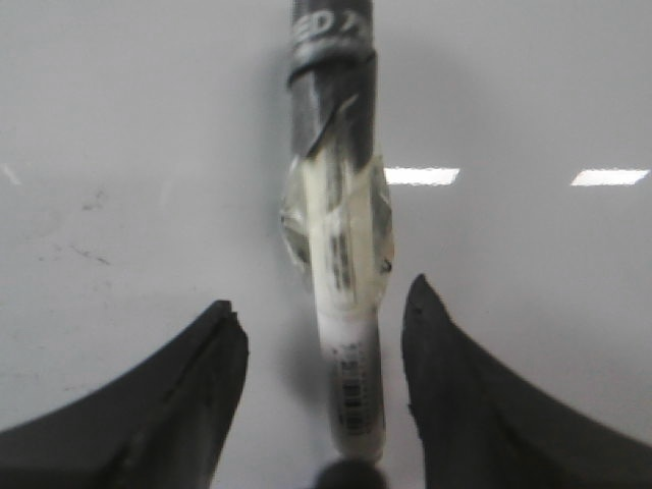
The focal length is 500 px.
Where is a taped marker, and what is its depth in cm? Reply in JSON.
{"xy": [336, 246], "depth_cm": 10.8}
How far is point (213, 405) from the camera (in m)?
0.10
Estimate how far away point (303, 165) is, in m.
0.11
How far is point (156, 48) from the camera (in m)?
0.13
